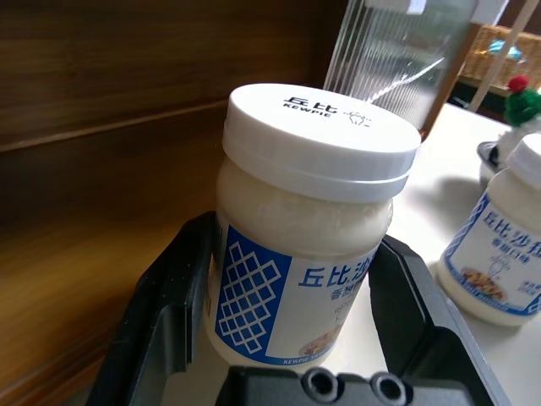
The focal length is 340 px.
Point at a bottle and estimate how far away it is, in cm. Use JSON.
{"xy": [316, 165], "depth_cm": 7.0}
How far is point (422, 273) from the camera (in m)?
0.08
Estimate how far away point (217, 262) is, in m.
0.10
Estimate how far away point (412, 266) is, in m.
0.09
